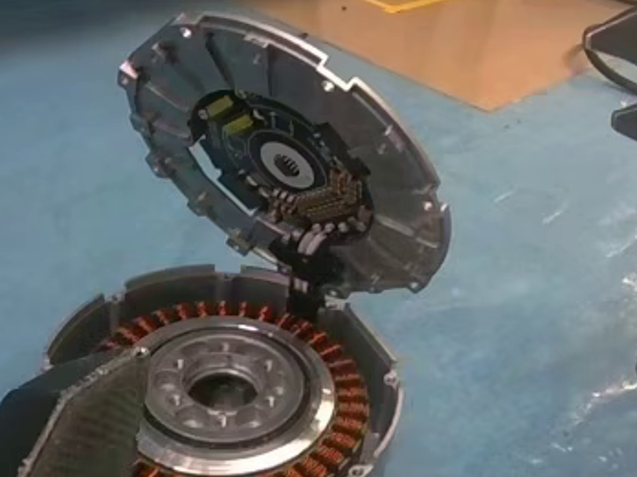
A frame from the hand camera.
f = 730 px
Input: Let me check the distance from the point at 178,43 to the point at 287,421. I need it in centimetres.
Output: 9.5
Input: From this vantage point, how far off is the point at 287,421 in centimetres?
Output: 18.2
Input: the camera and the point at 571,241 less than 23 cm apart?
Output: no
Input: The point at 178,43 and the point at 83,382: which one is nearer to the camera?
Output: point at 83,382
